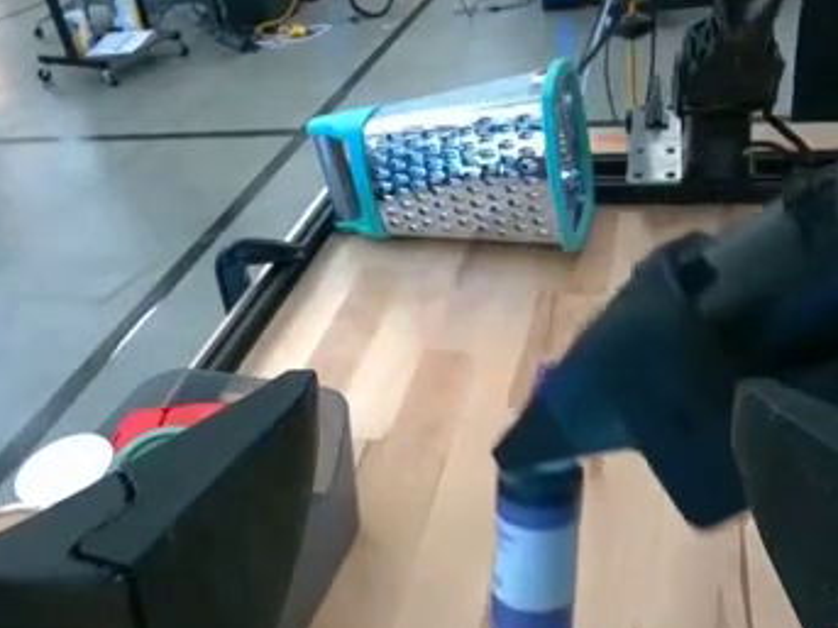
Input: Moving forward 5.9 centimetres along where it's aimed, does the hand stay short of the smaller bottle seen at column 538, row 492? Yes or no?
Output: yes
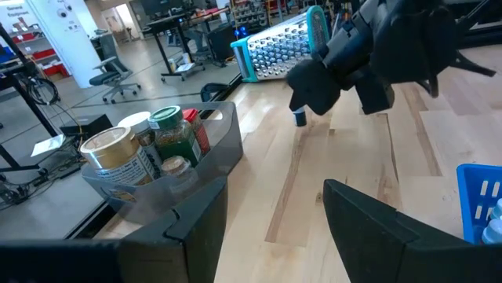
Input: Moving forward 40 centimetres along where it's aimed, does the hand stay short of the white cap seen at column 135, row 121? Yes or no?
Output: no
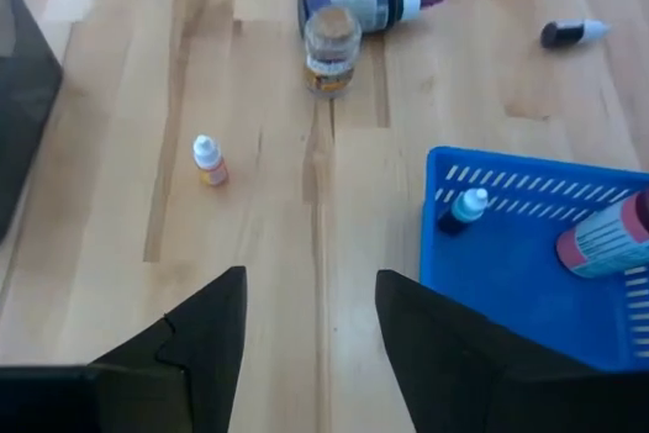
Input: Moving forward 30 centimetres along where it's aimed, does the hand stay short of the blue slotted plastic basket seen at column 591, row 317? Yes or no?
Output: no
